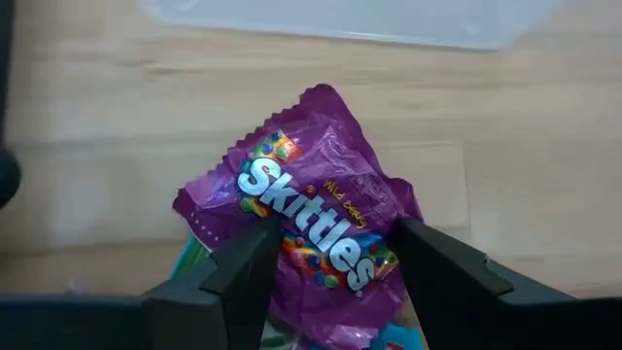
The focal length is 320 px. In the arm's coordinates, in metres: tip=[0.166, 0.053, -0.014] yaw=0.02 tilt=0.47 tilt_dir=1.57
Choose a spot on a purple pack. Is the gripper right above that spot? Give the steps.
Purple pack: pixel (298, 173)
Going straight down, the gripper lands at: (342, 232)
Offset right in the image ≈ -0.015 m
Offset up in the image ≈ 0.019 m
Image right, in the arm's axes = (cos(yaw), sin(yaw)) = (cos(0.02), sin(0.02)) = (1.000, 0.020)
Image up, in the arm's axes = (-sin(yaw), cos(yaw)) = (-0.020, 1.000)
Move = offset right × image right + offset up × image up = -0.015 × (1.000, 0.020) + 0.019 × (-0.020, 1.000) = (-0.015, 0.019) m
Goal = tip + move = (0.166, 0.053) + (-0.015, 0.019) = (0.151, 0.072) m
Distance to move = √((-0.015)² + 0.019²) = 0.024 m
Lined up (within 0.02 m)? 0.024 ≥ 0.02, so no
